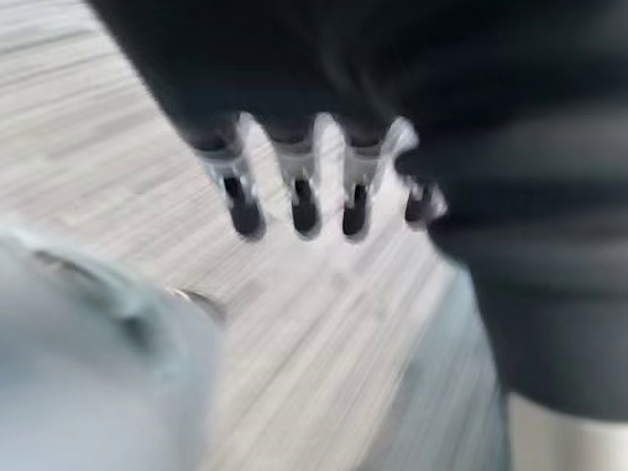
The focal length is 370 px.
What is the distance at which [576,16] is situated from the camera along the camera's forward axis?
46mm

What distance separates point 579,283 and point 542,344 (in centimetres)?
1.4

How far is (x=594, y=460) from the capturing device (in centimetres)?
6.7

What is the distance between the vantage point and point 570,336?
0.06 meters

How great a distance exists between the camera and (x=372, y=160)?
0.460ft

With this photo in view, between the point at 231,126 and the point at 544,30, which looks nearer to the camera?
the point at 544,30

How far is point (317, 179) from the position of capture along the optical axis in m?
0.16

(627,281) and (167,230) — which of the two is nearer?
(627,281)

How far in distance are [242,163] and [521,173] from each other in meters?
0.10

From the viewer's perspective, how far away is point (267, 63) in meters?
0.07

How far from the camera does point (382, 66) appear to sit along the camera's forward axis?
6.3 centimetres

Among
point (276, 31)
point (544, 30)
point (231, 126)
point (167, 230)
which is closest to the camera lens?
point (544, 30)

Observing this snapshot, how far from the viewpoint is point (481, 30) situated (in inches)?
2.03

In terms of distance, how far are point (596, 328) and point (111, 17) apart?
3.99 inches

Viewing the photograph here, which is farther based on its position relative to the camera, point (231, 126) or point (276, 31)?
point (231, 126)

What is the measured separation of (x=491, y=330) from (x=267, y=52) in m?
0.07

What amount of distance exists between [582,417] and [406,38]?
7.3cm

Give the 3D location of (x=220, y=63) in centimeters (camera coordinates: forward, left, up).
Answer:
(7.7, 1.8, 3.3)

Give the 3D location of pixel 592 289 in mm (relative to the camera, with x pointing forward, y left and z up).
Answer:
(58, -44, -9)

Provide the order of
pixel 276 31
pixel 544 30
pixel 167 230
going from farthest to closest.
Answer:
pixel 167 230, pixel 276 31, pixel 544 30

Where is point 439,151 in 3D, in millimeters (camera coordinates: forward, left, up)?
(64, -21, 14)

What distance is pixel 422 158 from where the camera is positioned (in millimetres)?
67
